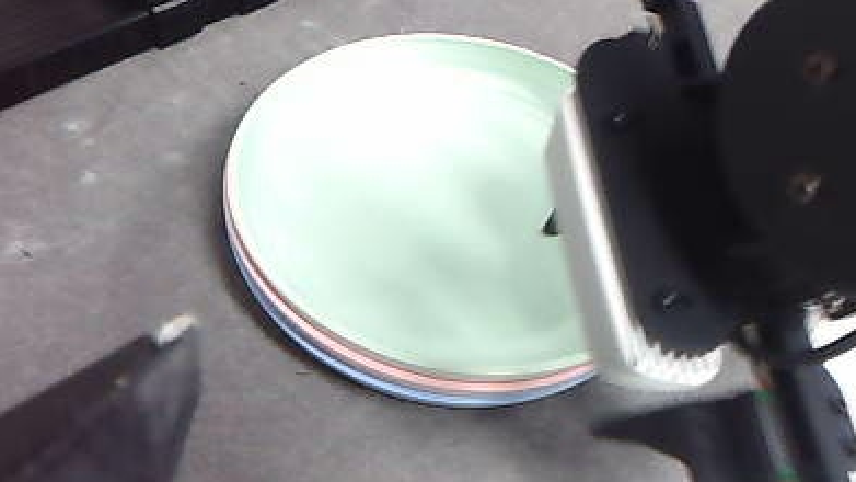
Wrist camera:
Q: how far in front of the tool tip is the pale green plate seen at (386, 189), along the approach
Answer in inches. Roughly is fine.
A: 12 inches.
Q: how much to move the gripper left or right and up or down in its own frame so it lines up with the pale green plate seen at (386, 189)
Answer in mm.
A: Left by 89 millimetres, then down by 128 millimetres.
